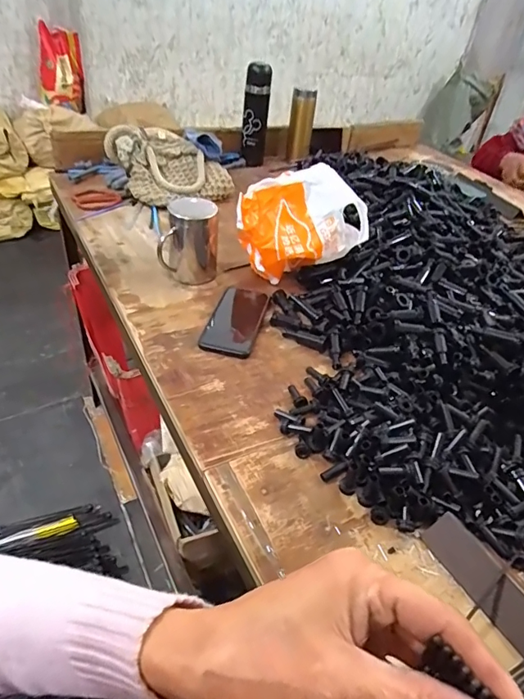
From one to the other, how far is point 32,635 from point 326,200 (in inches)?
25.75

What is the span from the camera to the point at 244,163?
1.198 m

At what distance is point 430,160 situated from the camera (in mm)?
1395

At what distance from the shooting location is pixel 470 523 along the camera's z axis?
461 millimetres

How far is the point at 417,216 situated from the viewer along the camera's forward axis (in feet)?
2.898

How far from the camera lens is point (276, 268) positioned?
77.1cm

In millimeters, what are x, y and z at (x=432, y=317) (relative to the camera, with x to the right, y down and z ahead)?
(242, -46, 661)

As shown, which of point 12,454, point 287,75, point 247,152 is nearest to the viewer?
point 247,152

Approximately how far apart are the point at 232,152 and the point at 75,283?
1.654ft

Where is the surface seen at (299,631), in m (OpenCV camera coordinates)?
(0.016, 0.118, 0.195)

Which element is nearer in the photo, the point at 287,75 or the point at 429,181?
the point at 429,181

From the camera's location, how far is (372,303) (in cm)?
70.4

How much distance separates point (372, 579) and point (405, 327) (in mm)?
489

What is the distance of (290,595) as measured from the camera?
0.207 meters

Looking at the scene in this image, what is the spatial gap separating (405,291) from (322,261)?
14.5 cm

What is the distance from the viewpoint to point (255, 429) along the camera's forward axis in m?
0.553

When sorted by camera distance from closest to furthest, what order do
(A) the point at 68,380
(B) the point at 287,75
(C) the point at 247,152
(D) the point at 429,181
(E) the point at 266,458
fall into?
1. (E) the point at 266,458
2. (D) the point at 429,181
3. (C) the point at 247,152
4. (A) the point at 68,380
5. (B) the point at 287,75

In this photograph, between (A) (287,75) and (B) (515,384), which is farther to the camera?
(A) (287,75)

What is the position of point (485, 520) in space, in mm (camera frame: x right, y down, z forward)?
(227, 173, 474)

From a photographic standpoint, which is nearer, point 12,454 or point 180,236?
point 180,236

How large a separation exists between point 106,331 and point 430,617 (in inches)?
45.60

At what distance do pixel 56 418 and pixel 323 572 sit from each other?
1370 mm

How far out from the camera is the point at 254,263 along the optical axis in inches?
30.94
